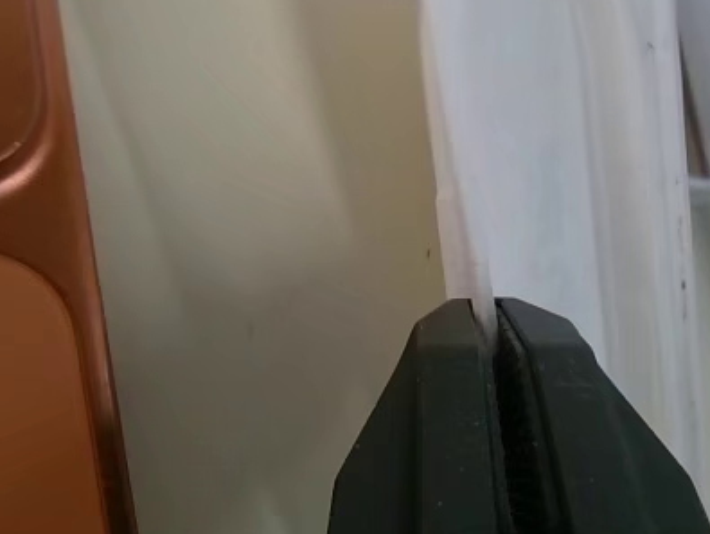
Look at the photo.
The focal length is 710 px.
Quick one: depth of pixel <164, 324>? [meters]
0.095m

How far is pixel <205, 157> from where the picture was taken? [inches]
4.1in

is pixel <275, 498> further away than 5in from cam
no

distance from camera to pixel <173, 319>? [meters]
0.095m

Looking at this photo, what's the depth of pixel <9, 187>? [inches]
3.0in

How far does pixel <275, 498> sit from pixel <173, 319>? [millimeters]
28mm

